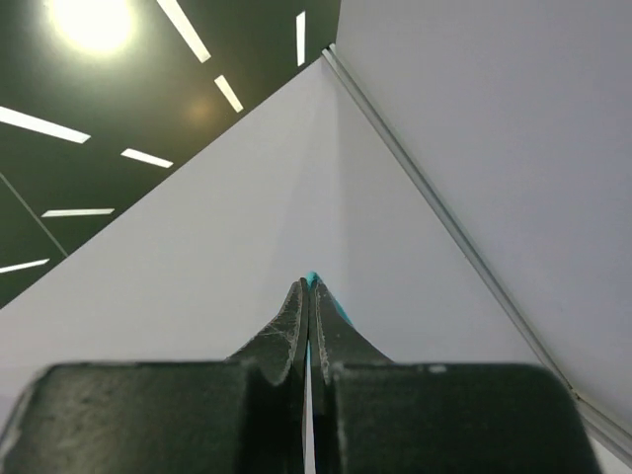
In the comparison between the point at (290, 265) and the point at (530, 48), the closer to the camera is the point at (530, 48).
Between the point at (57, 40) and the point at (177, 85), the lens is nearest to the point at (57, 40).
From where the picture was taken, the point at (443, 219) is about 86.4 cm away.
